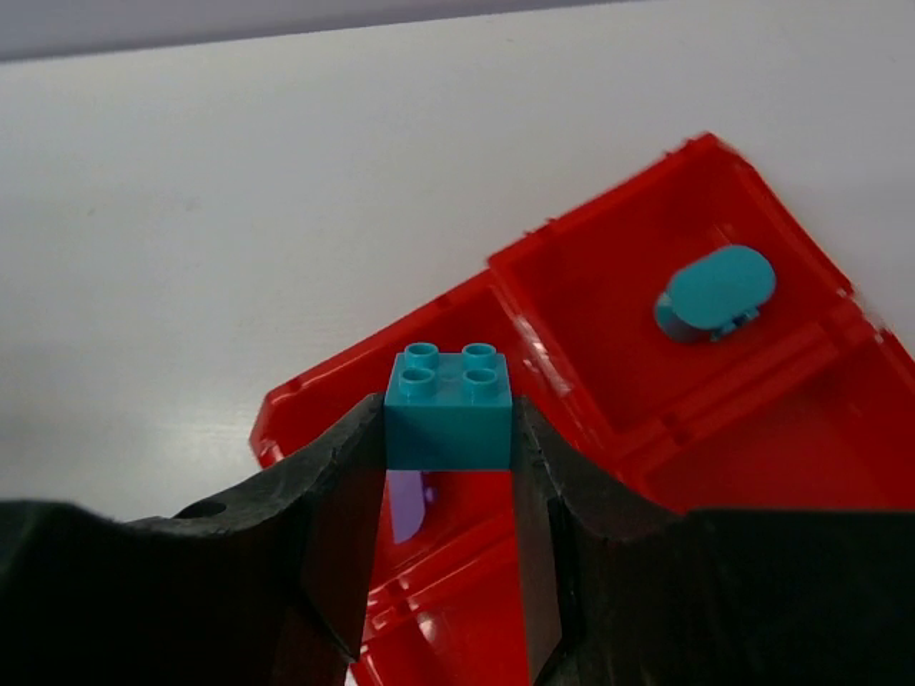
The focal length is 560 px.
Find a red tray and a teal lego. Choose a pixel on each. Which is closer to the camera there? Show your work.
Red tray: pixel (792, 410), depth ≈ 32.6 cm
Teal lego: pixel (449, 399), depth ≈ 14.1 cm
Compare the depths: 14.1 < 32.6
Answer: teal lego
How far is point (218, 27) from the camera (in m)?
0.444
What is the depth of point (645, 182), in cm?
29.1
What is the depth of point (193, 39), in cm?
45.5
